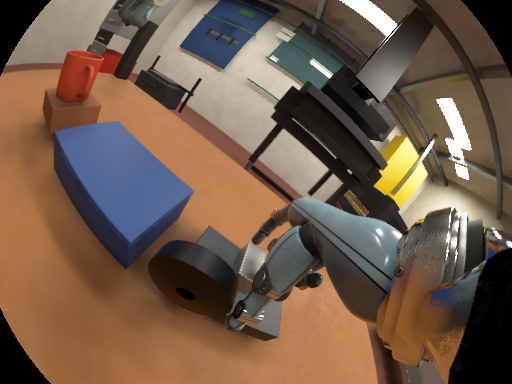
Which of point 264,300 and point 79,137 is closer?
point 264,300

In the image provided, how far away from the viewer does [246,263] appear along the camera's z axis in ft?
0.602

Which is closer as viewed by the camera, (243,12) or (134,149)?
(134,149)

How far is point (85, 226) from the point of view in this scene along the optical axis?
14.0 cm

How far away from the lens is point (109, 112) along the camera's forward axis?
33.0cm

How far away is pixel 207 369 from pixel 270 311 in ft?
0.394

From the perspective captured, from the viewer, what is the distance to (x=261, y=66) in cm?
374.2

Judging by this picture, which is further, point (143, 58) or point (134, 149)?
point (143, 58)

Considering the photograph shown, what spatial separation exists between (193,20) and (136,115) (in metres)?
6.378

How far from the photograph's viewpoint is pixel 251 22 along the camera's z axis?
3.131 meters

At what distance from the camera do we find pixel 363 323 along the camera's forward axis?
360 mm

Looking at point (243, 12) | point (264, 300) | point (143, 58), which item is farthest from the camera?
point (143, 58)

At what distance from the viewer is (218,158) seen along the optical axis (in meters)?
0.605

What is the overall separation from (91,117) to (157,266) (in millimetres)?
345

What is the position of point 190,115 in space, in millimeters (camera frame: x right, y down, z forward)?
(-1683, -1966, 3825)

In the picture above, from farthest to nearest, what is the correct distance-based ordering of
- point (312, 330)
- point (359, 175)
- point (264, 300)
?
point (359, 175)
point (312, 330)
point (264, 300)

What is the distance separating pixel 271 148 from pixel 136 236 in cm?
461.1

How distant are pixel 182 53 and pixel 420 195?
9.405 meters

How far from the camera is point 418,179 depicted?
10.466 feet

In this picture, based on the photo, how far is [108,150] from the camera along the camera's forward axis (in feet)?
0.569

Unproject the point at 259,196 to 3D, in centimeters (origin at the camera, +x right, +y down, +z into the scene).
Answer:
(1.2, 1.6, 58.9)

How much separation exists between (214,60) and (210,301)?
5426 millimetres

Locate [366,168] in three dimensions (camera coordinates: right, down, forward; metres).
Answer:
(1.353, -0.288, 1.756)
